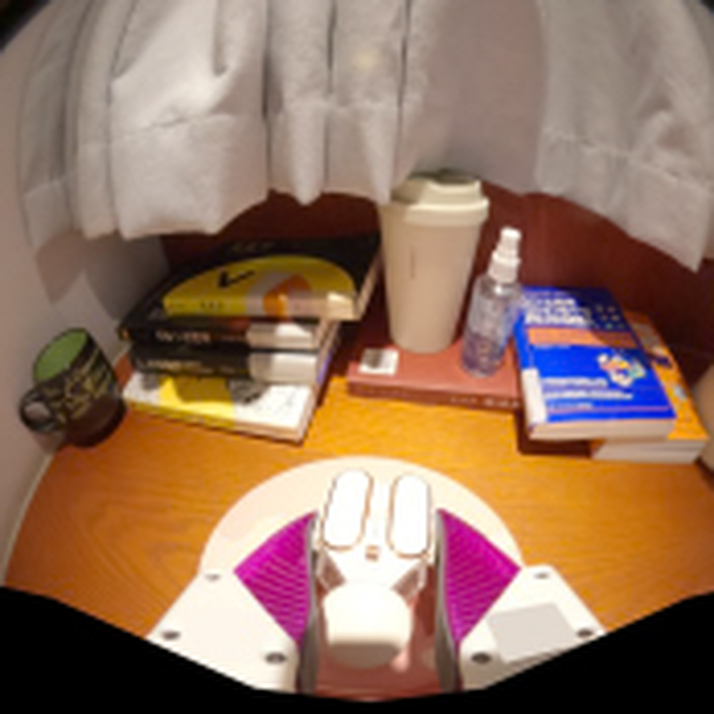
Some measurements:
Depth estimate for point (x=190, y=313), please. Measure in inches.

13.0

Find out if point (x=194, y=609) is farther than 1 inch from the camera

yep

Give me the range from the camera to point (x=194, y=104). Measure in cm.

13.8

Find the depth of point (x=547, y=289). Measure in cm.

38.0

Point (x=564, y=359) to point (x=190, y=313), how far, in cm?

35.9

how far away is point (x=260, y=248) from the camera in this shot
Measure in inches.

16.0

